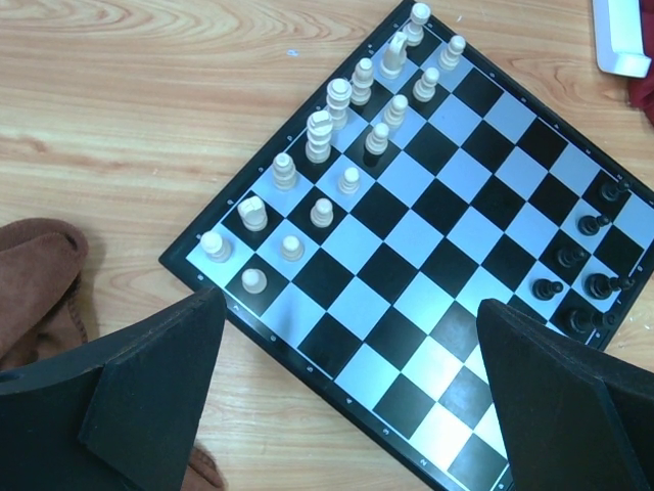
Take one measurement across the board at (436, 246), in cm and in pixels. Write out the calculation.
Real size ≈ 27.7 cm
Edges: (318, 393), (548, 109)
Size in pixels = √((548 − 318)² + (393 − 109)²) = 365 px
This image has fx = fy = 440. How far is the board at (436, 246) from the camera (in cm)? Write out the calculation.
Distance = focal length × real size / size in pixels = 440 × 27.7 / 365 = 33.4 cm
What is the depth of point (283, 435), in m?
0.297
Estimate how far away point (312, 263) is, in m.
0.303
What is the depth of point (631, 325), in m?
0.339
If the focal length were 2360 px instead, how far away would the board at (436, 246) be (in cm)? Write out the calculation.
Distance = focal length × real size / size in pixels = 2360 × 27.7 / 365 = 179.1 cm
